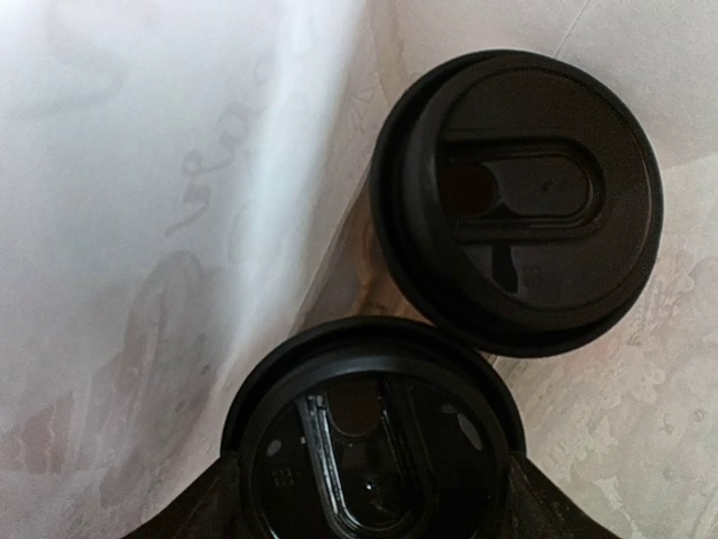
Q1. So how far away from us is point <519, 181> in this picture? Spell it out.
A1. Nine centimetres.

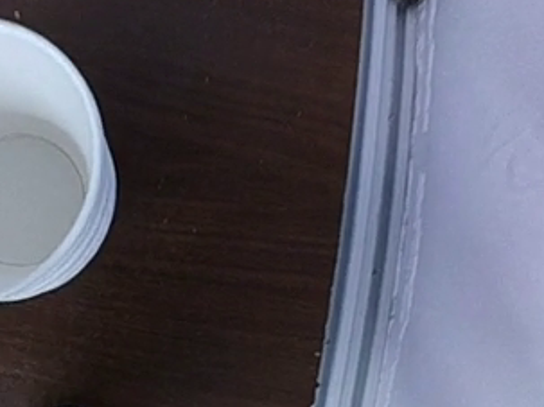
Q2. So how far away from us is point <361, 337> in this picture? Spell it out.
A2. Forty centimetres.

